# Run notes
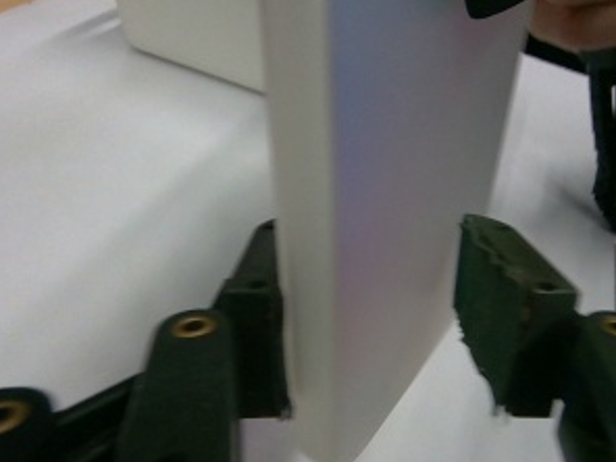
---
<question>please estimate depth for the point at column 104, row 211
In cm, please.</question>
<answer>Approx. 25.7 cm</answer>
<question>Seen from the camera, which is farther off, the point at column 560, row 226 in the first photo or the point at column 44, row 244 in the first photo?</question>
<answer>The point at column 560, row 226 in the first photo</answer>
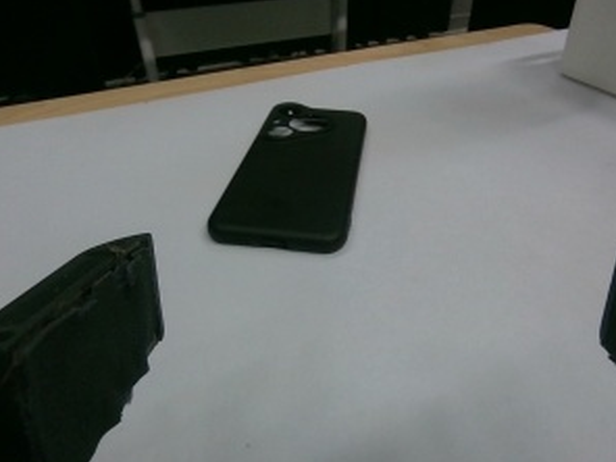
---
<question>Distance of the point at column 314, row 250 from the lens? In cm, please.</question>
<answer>Approx. 24.3 cm</answer>
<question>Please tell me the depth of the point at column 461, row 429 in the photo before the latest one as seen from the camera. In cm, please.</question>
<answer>Approx. 19.1 cm</answer>
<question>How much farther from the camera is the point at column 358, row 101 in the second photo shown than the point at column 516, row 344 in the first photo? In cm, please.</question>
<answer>32.6 cm</answer>
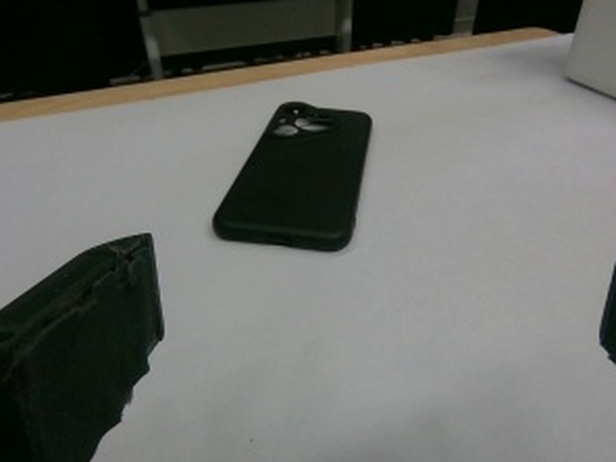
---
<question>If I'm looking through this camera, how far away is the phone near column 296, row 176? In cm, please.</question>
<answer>Approx. 28.6 cm</answer>
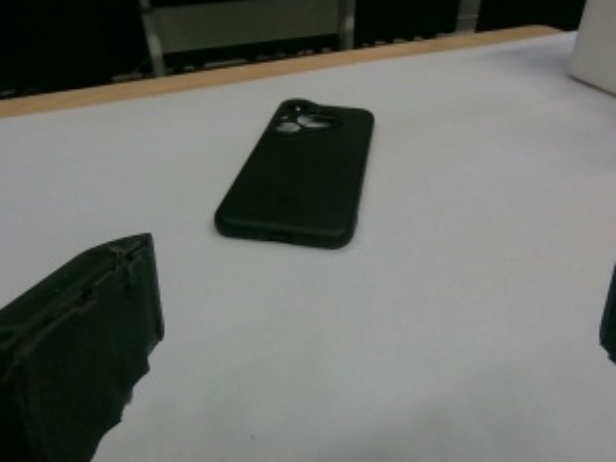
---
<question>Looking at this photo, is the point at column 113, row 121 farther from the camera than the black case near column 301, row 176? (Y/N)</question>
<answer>Y</answer>
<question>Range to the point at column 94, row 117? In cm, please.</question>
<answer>Approx. 37.0 cm</answer>
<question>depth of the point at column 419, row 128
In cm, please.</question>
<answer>Approx. 35.7 cm</answer>
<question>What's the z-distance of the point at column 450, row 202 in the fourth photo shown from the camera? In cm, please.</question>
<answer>Approx. 27.7 cm</answer>
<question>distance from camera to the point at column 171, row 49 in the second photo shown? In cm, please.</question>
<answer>Approx. 165.8 cm</answer>
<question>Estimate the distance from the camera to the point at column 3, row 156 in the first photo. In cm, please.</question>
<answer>Approx. 27.8 cm</answer>
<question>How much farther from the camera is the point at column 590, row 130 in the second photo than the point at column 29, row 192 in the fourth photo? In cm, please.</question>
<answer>6.6 cm</answer>
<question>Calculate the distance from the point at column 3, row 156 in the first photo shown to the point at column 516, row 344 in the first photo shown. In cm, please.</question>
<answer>Approx. 30.2 cm</answer>
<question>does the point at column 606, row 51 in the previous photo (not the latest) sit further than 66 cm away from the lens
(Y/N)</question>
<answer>N</answer>
